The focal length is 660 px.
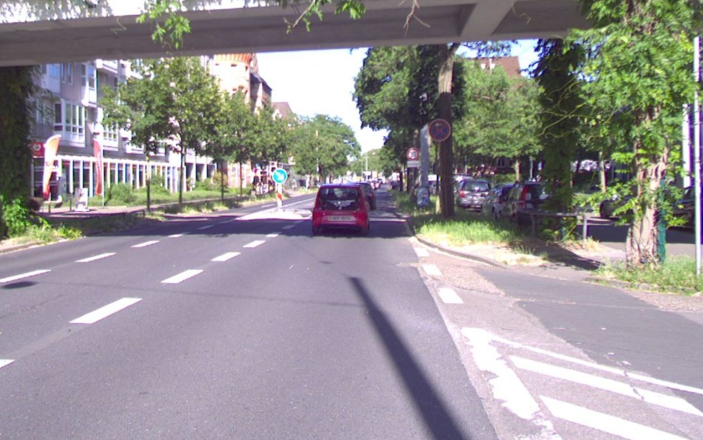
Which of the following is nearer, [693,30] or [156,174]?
[693,30]

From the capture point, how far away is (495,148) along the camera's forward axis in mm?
73472

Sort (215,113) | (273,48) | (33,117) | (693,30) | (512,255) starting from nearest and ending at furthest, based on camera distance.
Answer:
(693,30) → (512,255) → (273,48) → (33,117) → (215,113)

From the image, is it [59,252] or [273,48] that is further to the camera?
[59,252]

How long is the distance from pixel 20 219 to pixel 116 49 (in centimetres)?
544

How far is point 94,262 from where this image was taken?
540 inches

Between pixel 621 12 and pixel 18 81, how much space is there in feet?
46.5

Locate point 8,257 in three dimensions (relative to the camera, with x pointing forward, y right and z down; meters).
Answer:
(15.20, -8.41, 0.94)

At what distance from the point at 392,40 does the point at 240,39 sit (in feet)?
11.7

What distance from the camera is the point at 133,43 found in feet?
49.9

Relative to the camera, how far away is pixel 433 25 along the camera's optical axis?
14.9 metres

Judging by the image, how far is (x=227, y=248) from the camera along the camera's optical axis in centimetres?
1642

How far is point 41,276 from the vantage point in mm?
11173

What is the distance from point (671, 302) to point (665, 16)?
13.7 feet

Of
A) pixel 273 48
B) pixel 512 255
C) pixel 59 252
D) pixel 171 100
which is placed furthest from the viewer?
pixel 171 100

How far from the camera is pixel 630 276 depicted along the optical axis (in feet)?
41.2

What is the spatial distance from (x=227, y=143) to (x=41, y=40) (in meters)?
26.3

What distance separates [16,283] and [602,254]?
12703mm

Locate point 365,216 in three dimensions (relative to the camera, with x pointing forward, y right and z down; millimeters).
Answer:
(18332, 329, -111)

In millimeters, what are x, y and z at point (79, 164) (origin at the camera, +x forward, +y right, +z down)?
(39359, -17176, -3381)

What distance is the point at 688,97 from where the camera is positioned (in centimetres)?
1030

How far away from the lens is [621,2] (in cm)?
1064

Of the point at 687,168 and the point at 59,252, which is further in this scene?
the point at 59,252
